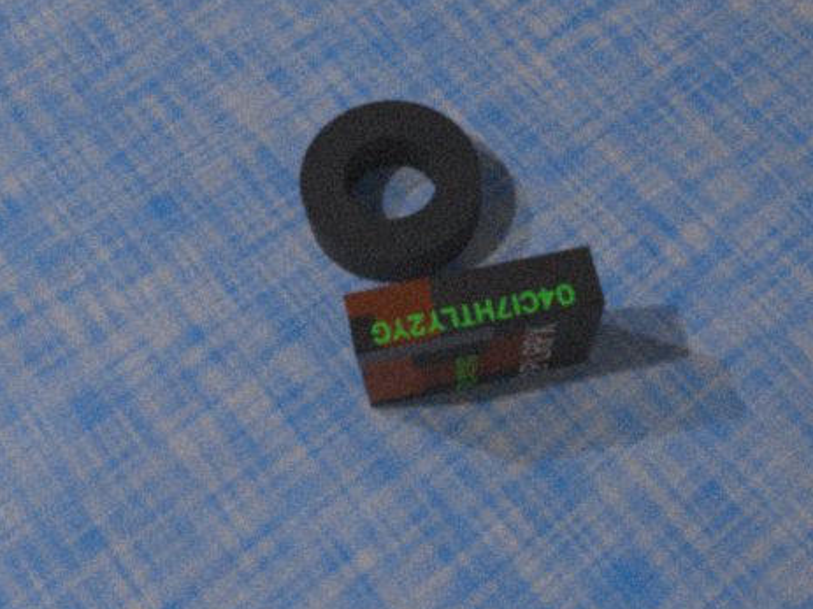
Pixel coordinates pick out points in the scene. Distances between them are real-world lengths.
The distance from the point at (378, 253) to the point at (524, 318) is 67 mm.
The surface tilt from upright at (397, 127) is 89°.
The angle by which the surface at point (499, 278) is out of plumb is 90°.
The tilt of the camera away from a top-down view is 24°.
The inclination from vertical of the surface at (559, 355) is 0°.
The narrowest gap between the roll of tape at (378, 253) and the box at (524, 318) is 24 mm.
